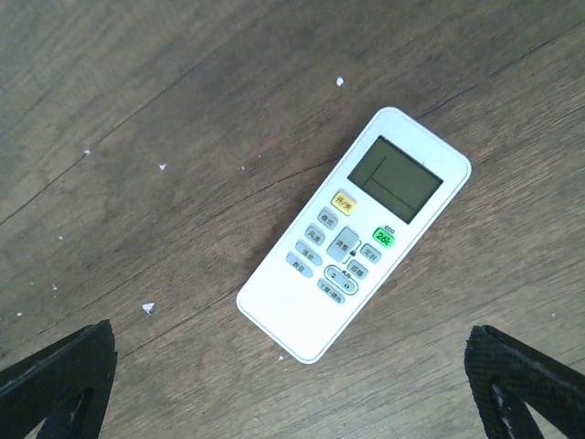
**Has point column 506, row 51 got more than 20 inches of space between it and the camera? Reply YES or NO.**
NO

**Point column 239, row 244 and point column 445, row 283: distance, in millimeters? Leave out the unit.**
114

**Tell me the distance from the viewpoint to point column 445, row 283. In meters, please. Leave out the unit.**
0.187

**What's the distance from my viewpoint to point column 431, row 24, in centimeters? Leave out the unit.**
18.8

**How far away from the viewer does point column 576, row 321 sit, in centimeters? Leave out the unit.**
17.5

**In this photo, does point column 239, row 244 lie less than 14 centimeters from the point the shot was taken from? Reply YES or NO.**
NO

